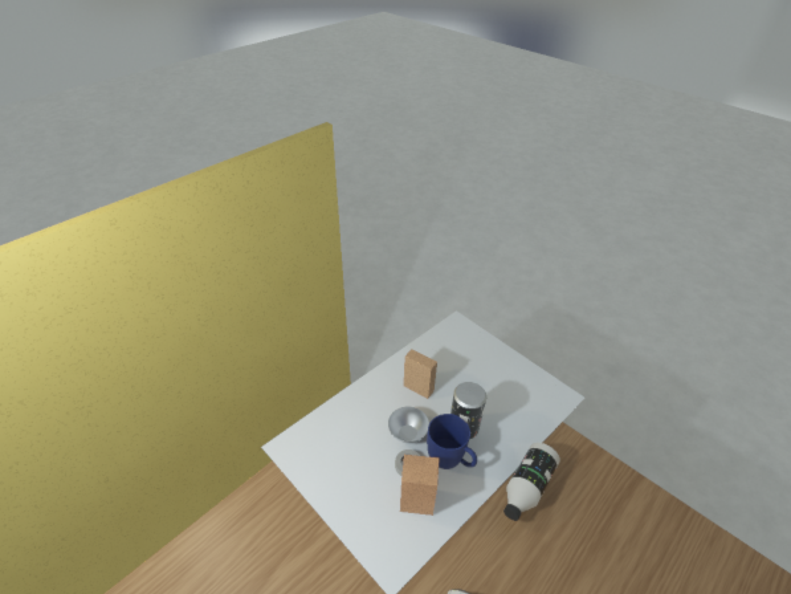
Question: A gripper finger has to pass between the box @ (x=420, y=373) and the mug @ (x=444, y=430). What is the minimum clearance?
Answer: 0.10 m.

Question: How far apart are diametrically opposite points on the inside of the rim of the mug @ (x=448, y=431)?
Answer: 0.08 m.

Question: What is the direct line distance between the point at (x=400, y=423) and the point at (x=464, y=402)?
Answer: 0.17 m.

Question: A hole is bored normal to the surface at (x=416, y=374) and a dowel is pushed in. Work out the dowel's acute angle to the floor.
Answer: 0 degrees.

